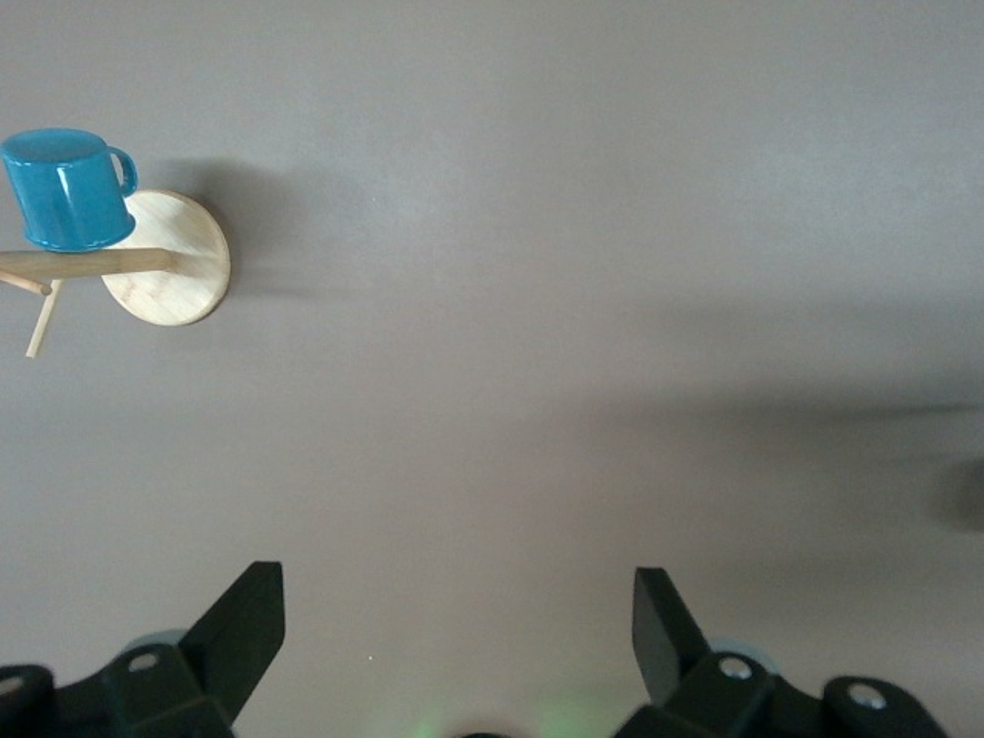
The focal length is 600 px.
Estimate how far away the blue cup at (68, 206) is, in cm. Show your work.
Physical span: about 9.0 cm
Endpoints: (68, 129), (68, 251)
Span in the image = 251 - 129 = 122 px
Depth = focal length * physical span / span in the image = 600 * 9.0 / 122 = 44.3 cm
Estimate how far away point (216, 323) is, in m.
0.598
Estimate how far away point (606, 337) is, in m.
0.577
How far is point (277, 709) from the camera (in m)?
0.697
